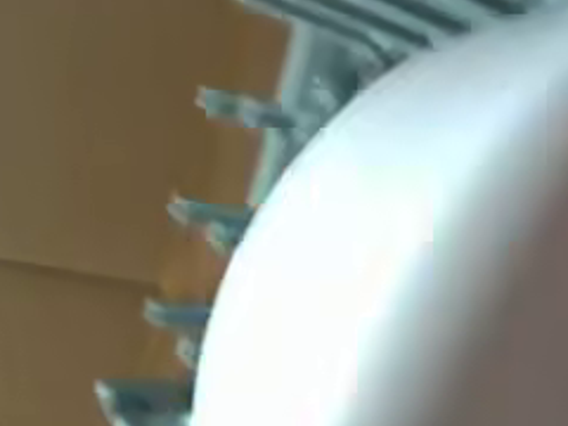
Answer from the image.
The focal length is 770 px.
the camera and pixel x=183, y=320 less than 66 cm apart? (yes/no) Yes
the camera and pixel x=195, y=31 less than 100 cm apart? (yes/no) Yes
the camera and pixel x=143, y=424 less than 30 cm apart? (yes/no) No
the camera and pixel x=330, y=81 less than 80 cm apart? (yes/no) Yes
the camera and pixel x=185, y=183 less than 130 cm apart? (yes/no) Yes
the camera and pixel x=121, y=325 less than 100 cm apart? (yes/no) Yes
